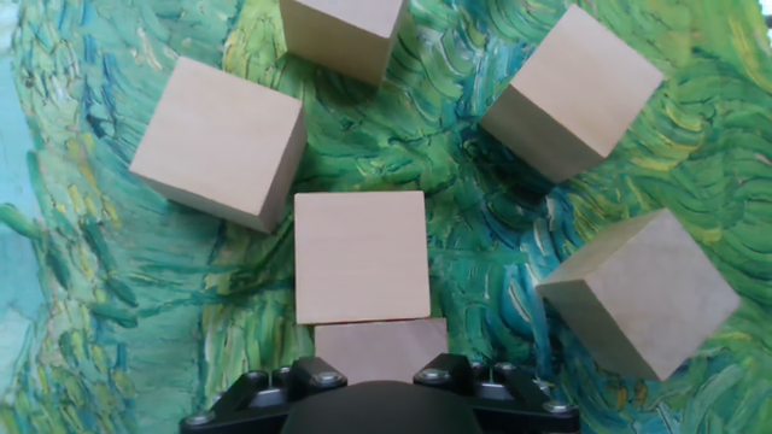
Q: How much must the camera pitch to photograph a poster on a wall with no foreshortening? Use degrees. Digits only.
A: 79
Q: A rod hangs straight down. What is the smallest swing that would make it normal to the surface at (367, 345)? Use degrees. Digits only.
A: 2
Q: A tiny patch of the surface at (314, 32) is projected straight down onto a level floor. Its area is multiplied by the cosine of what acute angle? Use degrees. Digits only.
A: 89
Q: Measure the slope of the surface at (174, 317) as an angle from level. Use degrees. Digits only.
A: 0
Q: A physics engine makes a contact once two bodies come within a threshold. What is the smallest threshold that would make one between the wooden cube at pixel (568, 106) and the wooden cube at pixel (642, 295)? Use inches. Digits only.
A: 1.3
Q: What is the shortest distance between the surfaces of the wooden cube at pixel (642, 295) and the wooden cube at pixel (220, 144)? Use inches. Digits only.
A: 5.7
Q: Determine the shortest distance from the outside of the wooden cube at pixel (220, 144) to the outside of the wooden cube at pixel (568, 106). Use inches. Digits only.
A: 4.0
